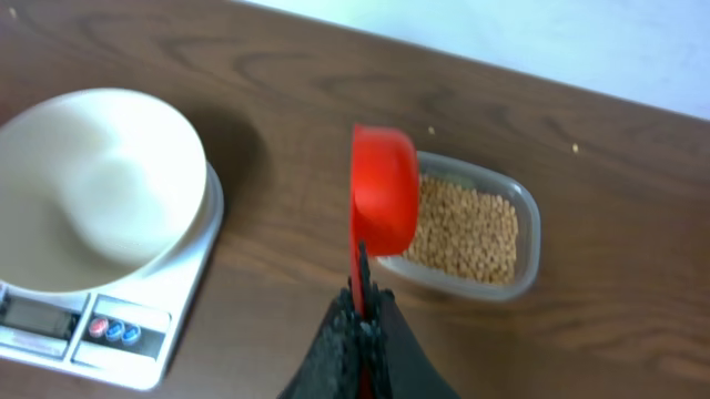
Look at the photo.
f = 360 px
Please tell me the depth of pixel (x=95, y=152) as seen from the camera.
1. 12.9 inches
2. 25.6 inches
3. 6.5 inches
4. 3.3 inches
1
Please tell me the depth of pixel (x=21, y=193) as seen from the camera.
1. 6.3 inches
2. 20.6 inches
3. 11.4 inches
3
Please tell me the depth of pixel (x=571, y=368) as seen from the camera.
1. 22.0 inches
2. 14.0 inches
2
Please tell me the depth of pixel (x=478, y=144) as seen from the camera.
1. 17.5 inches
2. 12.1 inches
1
